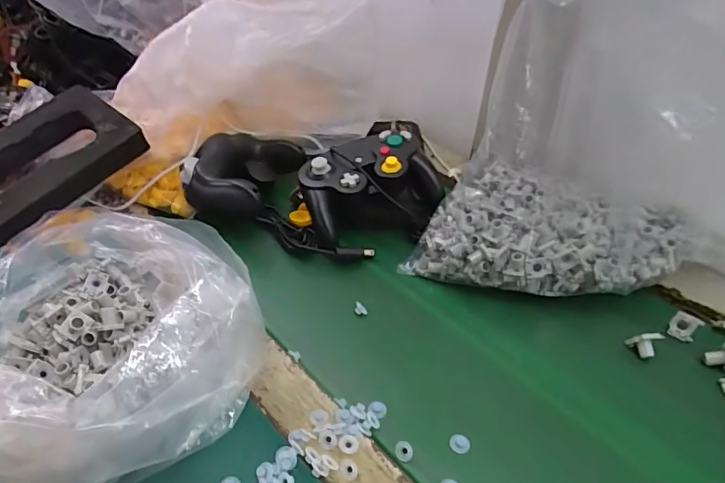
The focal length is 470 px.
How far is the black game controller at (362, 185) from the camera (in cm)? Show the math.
Edges: (298, 185), (445, 186)
Actual size ≈ 15.4 cm
Size in the image = √((445 - 298)² + (186 - 185)²) = 147 px
Depth = focal length · actual size / size in the image = 470 · 15.4 / 147 = 49.2 cm
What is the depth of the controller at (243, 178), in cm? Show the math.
Edges: (194, 161), (306, 160)
Actual size ≈ 12.4 cm
Size in the image = √((306 - 194)² + (161 - 160)²) = 112 px
Depth = focal length · actual size / size in the image = 470 · 12.4 / 112 = 52.0 cm
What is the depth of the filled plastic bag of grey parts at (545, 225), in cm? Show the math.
Edges: (435, 213), (674, 271)
Actual size ≈ 22.8 cm
Size in the image = √((674 - 435)² + (271 - 213)²) = 246 px
Depth = focal length · actual size / size in the image = 470 · 22.8 / 246 = 43.6 cm
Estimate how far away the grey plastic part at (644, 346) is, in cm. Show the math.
Edges: (625, 345), (664, 335)
Actual size ≈ 3.2 cm
Size in the image = √((664 - 625)² + (345 - 335)²) = 40 px
Depth = focal length · actual size / size in the image = 470 · 3.2 / 40 = 37.6 cm
